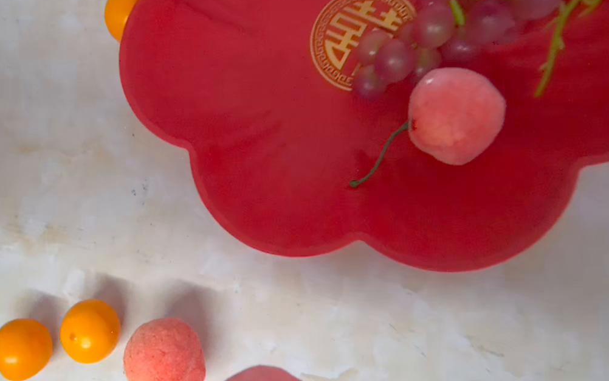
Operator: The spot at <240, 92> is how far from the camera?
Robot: 9.5 inches or so.
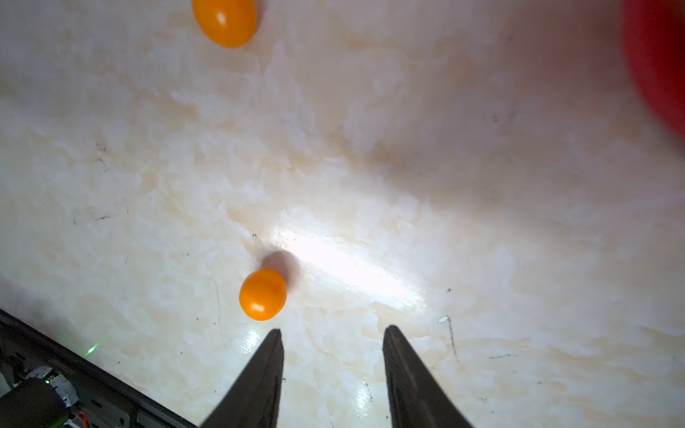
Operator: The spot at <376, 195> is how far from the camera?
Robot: 6.0 inches or so.
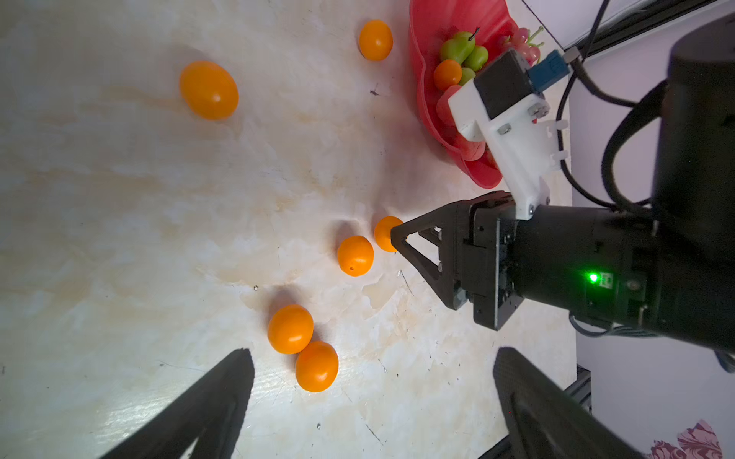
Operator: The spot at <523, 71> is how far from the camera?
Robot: 5.7 inches or so.
